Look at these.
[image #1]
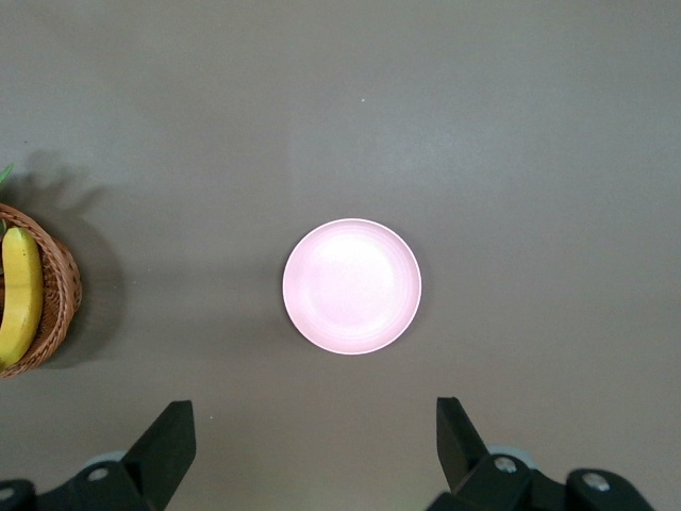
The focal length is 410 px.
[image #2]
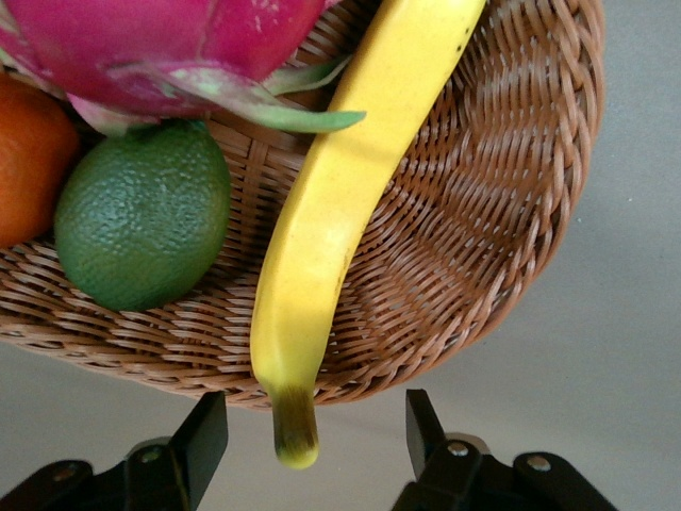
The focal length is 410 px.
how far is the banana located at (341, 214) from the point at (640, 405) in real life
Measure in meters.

0.265

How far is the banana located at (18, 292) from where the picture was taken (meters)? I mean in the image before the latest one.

0.549

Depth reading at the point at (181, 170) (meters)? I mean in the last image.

0.148

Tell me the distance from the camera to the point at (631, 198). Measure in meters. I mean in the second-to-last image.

0.589

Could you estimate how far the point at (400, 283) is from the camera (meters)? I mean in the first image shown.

0.595

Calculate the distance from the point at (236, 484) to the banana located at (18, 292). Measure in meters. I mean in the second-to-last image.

0.427

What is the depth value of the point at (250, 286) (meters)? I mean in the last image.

0.216

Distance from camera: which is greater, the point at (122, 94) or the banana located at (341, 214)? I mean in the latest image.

banana located at (341, 214)

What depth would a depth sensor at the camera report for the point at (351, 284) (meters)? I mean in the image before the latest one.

0.602

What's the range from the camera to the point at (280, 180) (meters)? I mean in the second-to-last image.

0.589

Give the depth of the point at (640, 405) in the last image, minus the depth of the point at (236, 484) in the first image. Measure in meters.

-0.372

